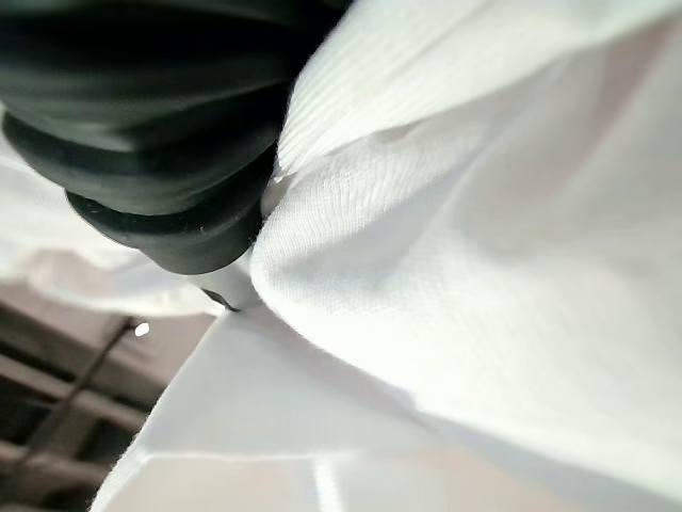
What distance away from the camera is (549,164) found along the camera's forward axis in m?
0.065

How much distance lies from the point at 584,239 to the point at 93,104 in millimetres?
90

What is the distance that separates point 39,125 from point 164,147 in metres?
0.023

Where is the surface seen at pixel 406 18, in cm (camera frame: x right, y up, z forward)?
(1.3, 4.1, 5.5)

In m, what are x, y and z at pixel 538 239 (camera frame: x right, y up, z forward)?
(0.042, 0.006, 0.067)

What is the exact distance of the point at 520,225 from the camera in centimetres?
6.7

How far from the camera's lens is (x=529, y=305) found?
0.069m

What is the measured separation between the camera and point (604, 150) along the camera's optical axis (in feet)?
0.204

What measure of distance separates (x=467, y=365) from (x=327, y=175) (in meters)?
0.054

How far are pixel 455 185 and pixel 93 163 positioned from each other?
0.243ft

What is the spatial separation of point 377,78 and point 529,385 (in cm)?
7.2

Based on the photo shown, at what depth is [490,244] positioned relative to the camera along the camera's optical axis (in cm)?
6.7

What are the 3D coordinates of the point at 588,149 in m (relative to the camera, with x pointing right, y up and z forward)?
(0.049, 0.023, 0.063)

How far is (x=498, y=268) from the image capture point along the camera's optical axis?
67 millimetres

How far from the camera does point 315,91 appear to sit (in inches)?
2.64

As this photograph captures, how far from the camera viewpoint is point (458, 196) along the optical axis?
68 mm

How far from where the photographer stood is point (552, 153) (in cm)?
6.4

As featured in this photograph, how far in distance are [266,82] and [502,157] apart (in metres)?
0.048
